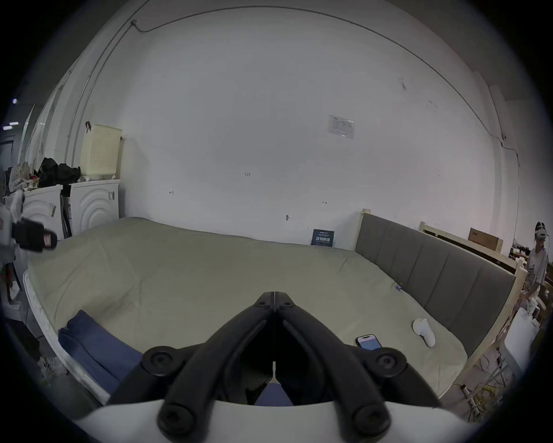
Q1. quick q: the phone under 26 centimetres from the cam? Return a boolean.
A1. false

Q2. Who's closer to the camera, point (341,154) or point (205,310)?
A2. point (205,310)

